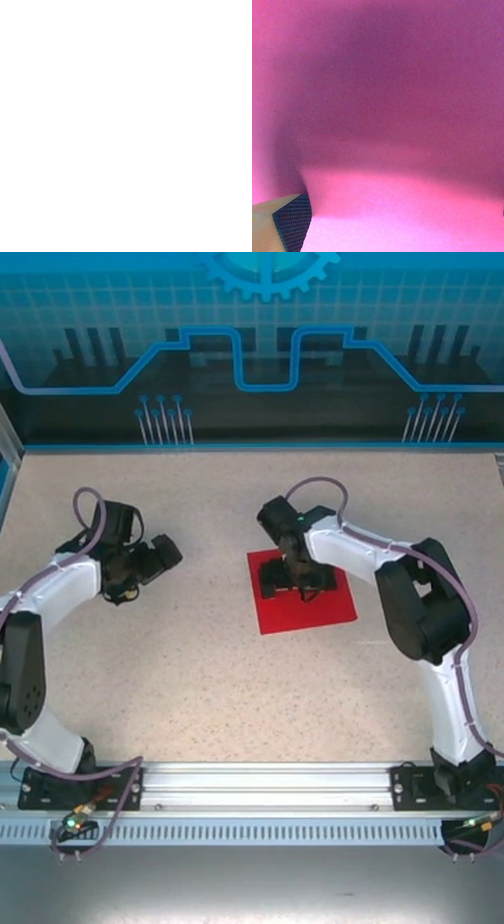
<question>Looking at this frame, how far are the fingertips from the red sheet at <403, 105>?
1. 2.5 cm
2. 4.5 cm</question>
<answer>2. 4.5 cm</answer>
